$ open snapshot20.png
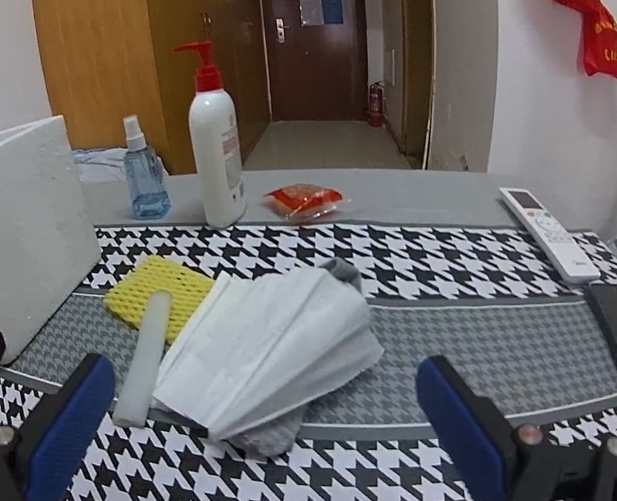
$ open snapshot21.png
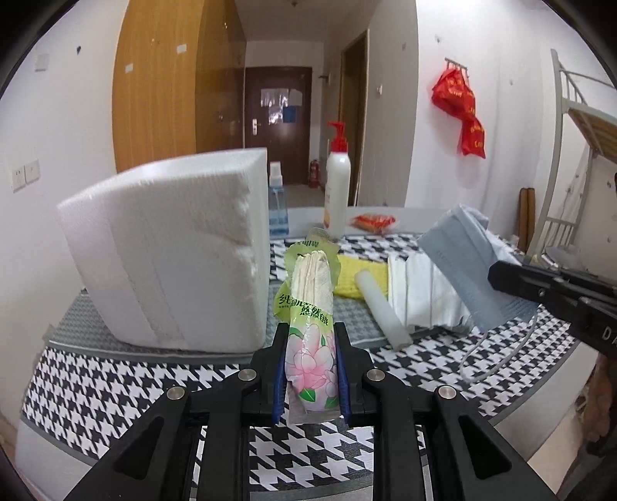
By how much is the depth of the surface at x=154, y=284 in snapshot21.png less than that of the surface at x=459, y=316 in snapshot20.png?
4.5 in

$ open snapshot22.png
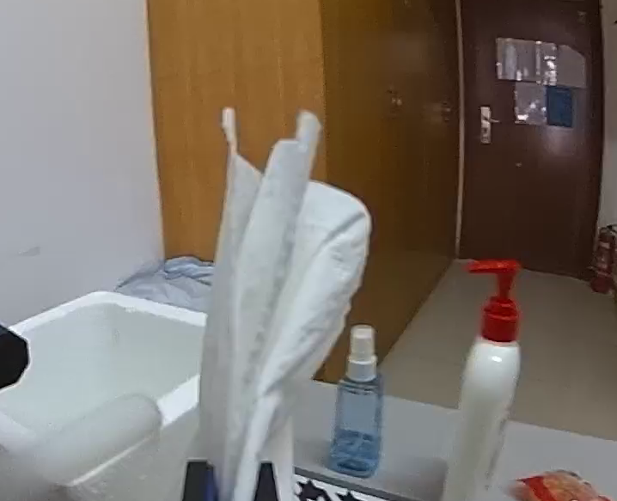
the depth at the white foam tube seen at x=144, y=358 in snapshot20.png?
8.7 in

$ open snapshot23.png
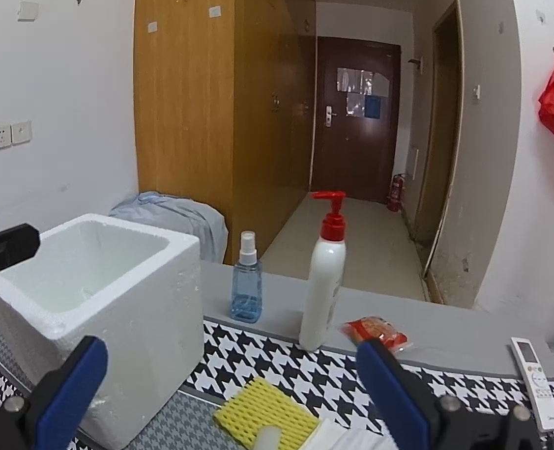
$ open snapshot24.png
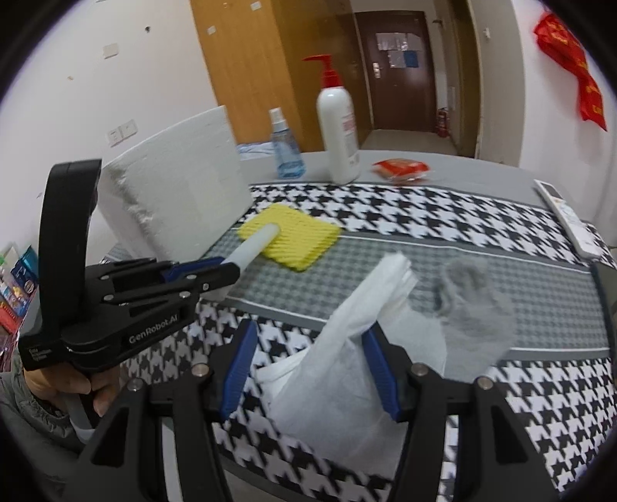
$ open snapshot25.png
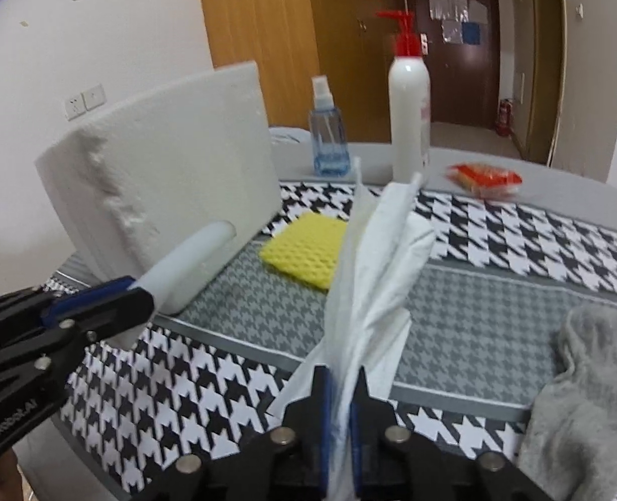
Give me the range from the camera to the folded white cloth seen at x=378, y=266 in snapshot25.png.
4.2 in

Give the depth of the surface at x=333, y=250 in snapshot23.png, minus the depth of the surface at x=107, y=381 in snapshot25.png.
5.7 in

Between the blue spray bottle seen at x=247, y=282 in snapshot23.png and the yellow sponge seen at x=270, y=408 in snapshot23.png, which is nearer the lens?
the yellow sponge

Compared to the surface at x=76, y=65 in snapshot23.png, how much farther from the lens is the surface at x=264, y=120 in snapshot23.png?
31.6 in

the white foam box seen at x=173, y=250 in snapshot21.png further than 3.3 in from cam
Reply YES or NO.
YES

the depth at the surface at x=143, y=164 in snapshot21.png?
42.3 in

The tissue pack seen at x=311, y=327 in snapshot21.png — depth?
3.8 in

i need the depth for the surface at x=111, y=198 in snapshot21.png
4.4 in

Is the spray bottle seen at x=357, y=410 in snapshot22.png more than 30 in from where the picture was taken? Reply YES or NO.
NO

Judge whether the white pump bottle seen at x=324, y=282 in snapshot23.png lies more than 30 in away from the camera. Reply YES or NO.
NO

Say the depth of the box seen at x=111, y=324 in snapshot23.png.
7.0 in

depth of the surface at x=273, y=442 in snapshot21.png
5.4 in

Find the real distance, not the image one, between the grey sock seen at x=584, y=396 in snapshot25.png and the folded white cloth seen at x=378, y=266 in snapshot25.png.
5.8 in

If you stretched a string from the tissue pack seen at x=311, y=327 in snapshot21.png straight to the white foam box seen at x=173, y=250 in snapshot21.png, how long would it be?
4.3 in

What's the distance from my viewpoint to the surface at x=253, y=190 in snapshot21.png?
5.6 in

